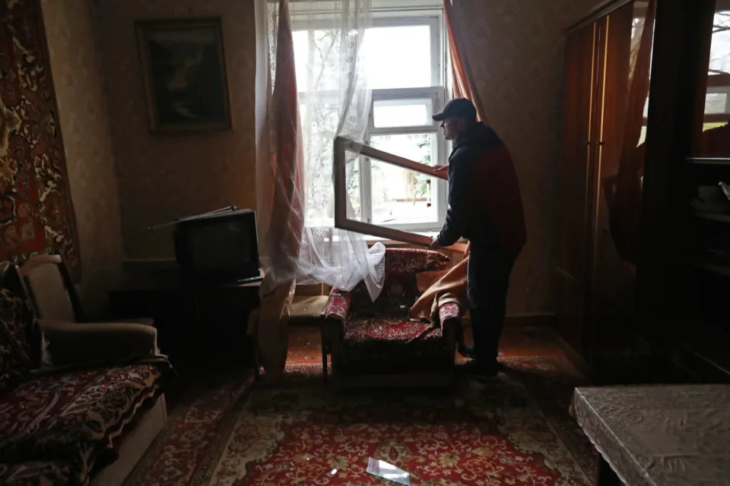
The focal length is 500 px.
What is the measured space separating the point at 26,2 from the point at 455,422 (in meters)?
3.16

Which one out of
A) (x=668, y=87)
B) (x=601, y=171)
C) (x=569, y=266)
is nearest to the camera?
(x=668, y=87)

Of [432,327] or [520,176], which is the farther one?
[520,176]

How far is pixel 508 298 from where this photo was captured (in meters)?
3.61

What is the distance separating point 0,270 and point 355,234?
1.75m

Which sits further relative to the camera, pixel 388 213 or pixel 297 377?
pixel 388 213

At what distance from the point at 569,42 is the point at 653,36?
96 centimetres

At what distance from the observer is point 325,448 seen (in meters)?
2.27

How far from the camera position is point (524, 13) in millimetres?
3303

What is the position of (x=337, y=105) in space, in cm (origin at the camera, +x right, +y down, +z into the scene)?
(-16, -78, 285)

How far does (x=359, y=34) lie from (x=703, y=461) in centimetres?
244

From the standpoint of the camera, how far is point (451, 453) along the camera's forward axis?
2.21m

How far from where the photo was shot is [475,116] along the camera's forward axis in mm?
2768

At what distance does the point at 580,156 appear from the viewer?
9.54ft

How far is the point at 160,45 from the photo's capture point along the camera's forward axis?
3361 millimetres

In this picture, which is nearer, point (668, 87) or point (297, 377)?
point (668, 87)

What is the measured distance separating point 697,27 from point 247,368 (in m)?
2.93

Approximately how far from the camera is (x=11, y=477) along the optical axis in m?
1.51

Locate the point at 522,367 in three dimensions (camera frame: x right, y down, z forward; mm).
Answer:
(940, 748, 2980)

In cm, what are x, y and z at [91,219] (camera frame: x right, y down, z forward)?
(-179, -16, 326)

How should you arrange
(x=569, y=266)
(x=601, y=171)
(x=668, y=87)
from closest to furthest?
(x=668, y=87) < (x=601, y=171) < (x=569, y=266)

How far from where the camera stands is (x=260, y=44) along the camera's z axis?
2.83 meters

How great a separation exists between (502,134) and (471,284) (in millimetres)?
1205
